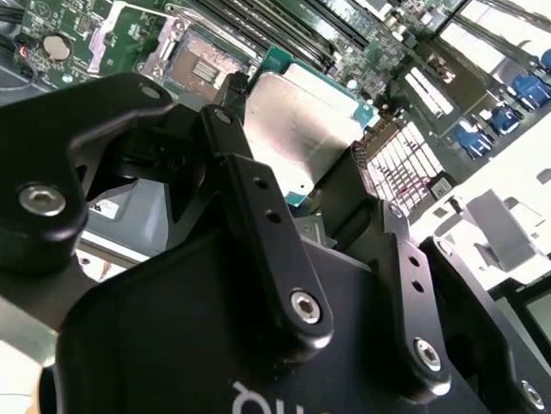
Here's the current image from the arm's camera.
How much distance separates the camera from point (168, 129) (inches)? A rough figure will do. Leave out the unit.
=> 4
Distance from camera to point (515, 154) minus distance to point (42, 277): what is it (inches)? A rough figure will do. Leave out the unit.
=> 6
In this picture, how far from the camera is point (460, 159) (inches)? A rough figure will do. Leave out the unit.
=> 10
Can you tell how far point (286, 124) is from the camera (inches)? A rough figure will do. Leave out the unit.
=> 6
how far away is point (338, 359) from the camera in this shot
(Unit: inches) A rough figure will do. Leave out the unit.
=> 3
